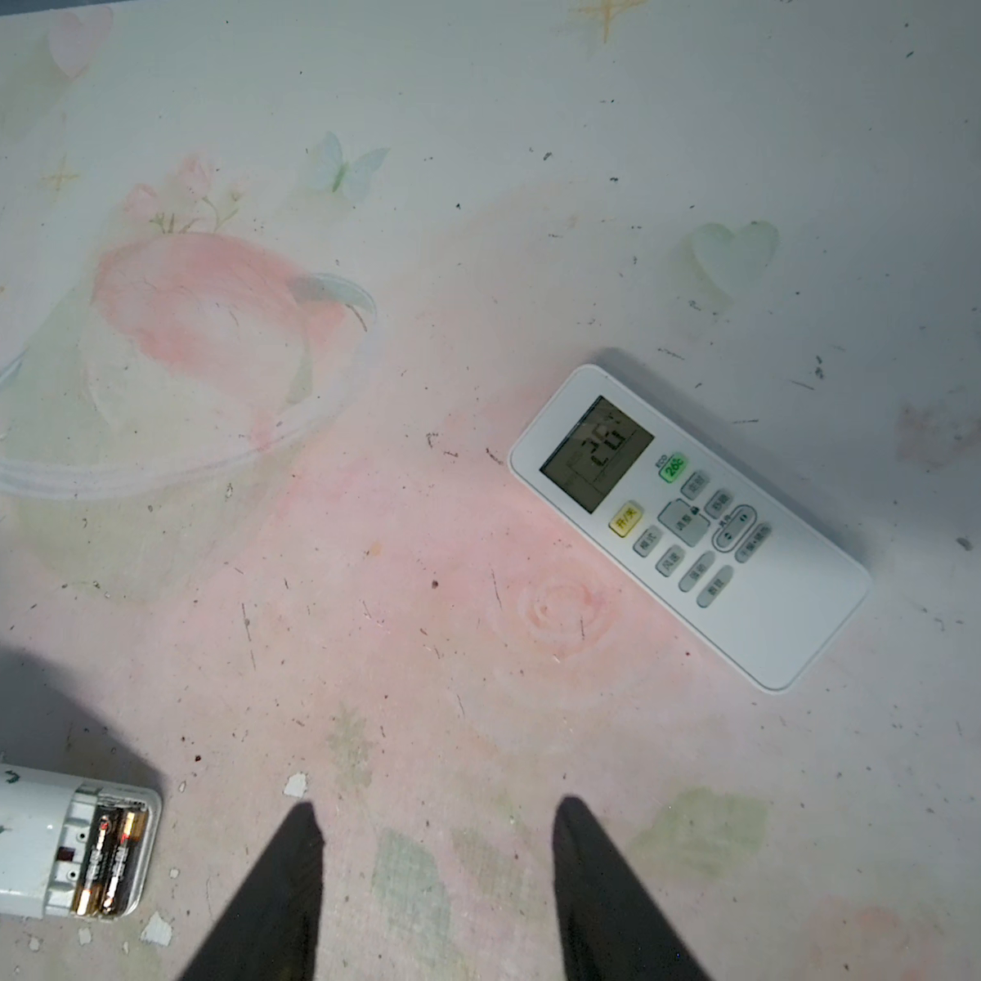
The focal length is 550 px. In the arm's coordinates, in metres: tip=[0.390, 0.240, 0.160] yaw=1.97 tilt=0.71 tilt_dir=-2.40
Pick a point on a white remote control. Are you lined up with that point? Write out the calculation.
White remote control: pixel (751, 577)
Going straight down, the gripper lands at: (520, 713)
Offset right in the picture: about 0.088 m
Offset up in the picture: about 0.049 m
Picture right, in the arm's axes = (cos(yaw), sin(yaw)) = (cos(1.97), sin(1.97)) = (-0.389, 0.921)
Picture up, in the arm's axes = (-sin(yaw), cos(yaw)) = (-0.921, -0.389)
Move = offset right * picture right + offset up * picture up = 0.088 * (-0.389, 0.921) + 0.049 * (-0.921, -0.389) = (-0.079, 0.062) m
New position = tip + move = (0.390, 0.240) + (-0.079, 0.062) = (0.311, 0.302) m
Distance to move = sqrt((-0.079)^2 + 0.062^2) = 0.100 m
Lined up (within 0.02 m)? 0.100 >= 0.02, so no
